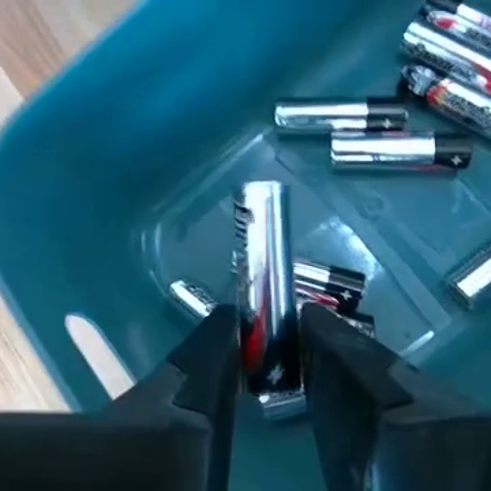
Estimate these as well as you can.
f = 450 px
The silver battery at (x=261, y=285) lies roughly 1.5 centimeters from the fingertips.
